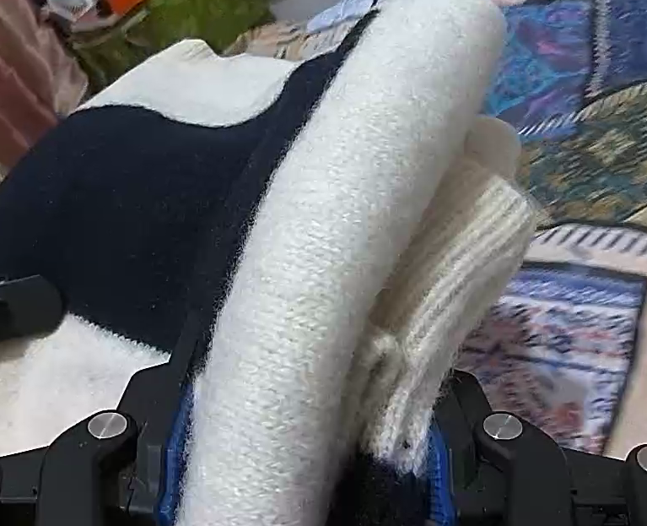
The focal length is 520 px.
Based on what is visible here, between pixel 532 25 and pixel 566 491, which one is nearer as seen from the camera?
pixel 566 491

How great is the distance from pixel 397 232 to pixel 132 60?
5.553ft

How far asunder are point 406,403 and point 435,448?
0.010 meters

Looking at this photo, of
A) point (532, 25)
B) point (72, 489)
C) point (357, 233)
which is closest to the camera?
point (72, 489)

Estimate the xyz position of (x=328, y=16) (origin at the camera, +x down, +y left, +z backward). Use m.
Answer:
(-0.364, -0.010, -0.714)

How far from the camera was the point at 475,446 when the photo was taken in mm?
83

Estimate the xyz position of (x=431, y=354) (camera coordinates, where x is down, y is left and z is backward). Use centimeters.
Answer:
(1.7, -2.0, -9.7)

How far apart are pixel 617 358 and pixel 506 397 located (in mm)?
62

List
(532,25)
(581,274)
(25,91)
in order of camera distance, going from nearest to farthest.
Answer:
(581,274) < (532,25) < (25,91)

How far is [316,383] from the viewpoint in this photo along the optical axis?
0.265ft

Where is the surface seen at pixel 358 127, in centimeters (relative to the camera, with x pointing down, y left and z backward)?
(-2.7, -0.7, -10.1)

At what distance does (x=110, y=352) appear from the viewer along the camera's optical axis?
14.4 cm

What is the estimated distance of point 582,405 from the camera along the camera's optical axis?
236 millimetres

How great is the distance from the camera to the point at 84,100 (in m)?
1.685

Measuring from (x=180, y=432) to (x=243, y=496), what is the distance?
16 millimetres

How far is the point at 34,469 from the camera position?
2.84 inches

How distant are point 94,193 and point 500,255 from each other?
0.142 meters

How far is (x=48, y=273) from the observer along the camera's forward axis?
0.167 meters

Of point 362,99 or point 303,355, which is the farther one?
point 362,99

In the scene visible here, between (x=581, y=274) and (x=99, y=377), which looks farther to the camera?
(x=581, y=274)

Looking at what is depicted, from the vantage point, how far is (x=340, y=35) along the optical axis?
2.211 feet

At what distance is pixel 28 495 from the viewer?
0.218ft

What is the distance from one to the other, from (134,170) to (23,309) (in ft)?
0.211
